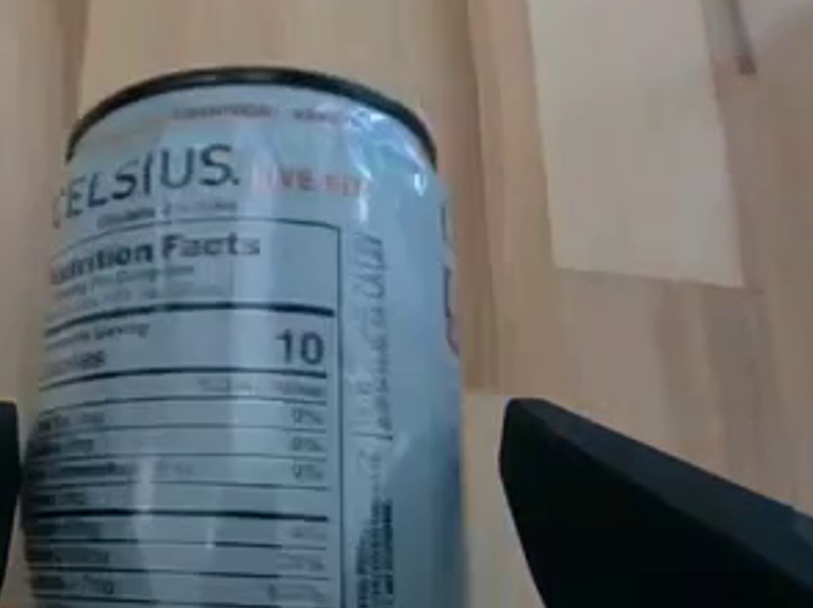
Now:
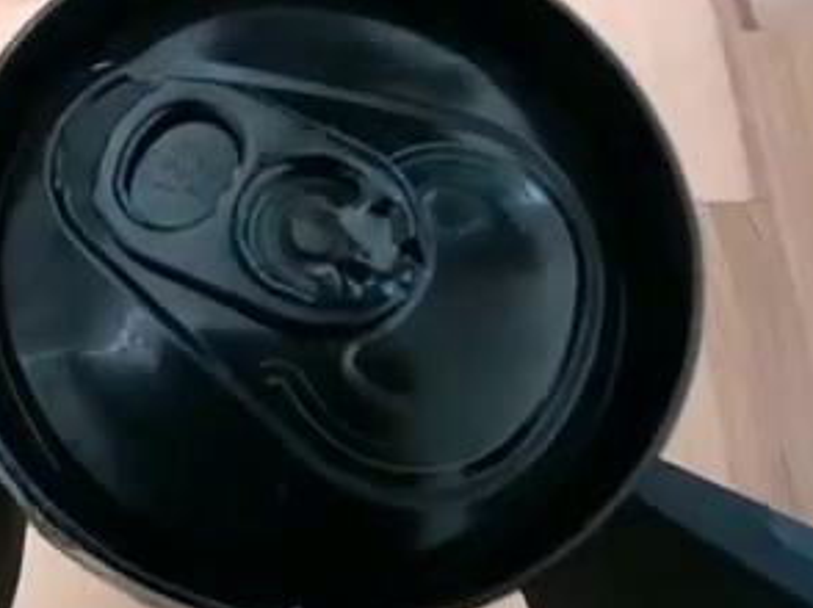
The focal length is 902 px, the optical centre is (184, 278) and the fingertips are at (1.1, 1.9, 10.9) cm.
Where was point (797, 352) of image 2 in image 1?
[785, 481]
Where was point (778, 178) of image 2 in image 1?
[770, 260]
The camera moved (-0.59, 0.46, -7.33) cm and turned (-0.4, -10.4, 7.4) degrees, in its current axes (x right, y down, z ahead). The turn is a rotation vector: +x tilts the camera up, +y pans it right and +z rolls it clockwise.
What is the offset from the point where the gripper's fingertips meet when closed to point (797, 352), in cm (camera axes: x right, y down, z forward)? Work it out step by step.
In image 1: (785, 481)
Lens distortion: small
Corrected for the turn = (785, 481) rotated by (0.4, 10.4, -7.4) degrees = (1082, 403)
Parallax in x = 1082 - 797 = 285 px
Pixels from centre = 1082 - 184 = 898 px
Depth = (focal length * move right - pixels from centre * move ahead) / parallax = (902 * (-0.59) - 898 * (-7.33)) / 285 = (-532.18 - (-6582.34)) / 285 = 6050.16 / 285 = 21.2 cm
Right of the camera ~ 14.6 cm
Down from the camera ~ 1.8 cm
From the fingertips = (right, down, depth) - fingertips = (14.6, 1.8, 21.2) - (1.1, 1.9, 10.9) = (13.5, -0.1, 10.3) cm
Is that point where the fingertips would close? no
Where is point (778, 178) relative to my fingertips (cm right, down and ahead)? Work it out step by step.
In image 1: (770, 260)
Lens distortion: small
Corrected for the turn = (770, 260) rotated by (0.4, 10.4, -7.4) degrees = (1028, 152)
Parallax in x = 1028 - 778 = 250 px
Pixels from centre = 1028 - 184 = 844 px
Depth = (focal length * move right - pixels from centre * move ahead) / parallax = (902 * (-0.59) - 844 * (-7.33)) / 250 = (-532.18 - (-6186.52)) / 250 = 5654.34 / 250 = 22.6 cm
Right of the camera ~ 15.1 cm
Down from the camera ~ -2.5 cm
From the fingertips = (right, down, depth) - fingertips = (15.1, -2.5, 22.6) - (1.1, 1.9, 10.9) = (14.0, -4.4, 11.7) cm
Is that point where the fingertips would close? no
